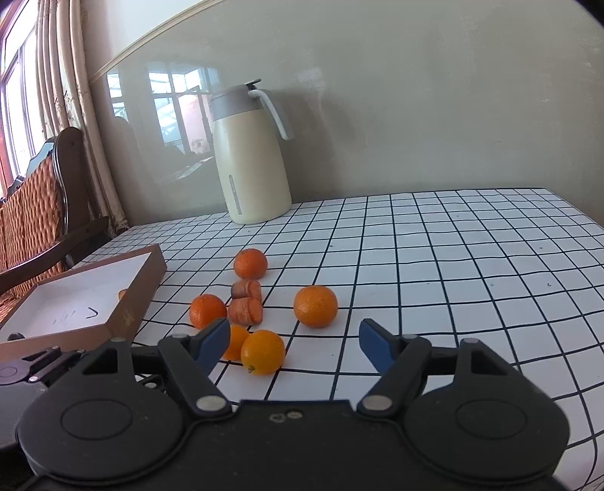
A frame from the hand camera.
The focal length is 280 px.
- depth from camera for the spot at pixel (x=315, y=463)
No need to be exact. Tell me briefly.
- I'd estimate 4 cm.
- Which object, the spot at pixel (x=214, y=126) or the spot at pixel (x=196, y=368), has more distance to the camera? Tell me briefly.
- The spot at pixel (x=214, y=126) is further away.
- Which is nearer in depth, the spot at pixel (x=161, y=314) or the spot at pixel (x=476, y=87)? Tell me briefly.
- Going with the spot at pixel (x=161, y=314).
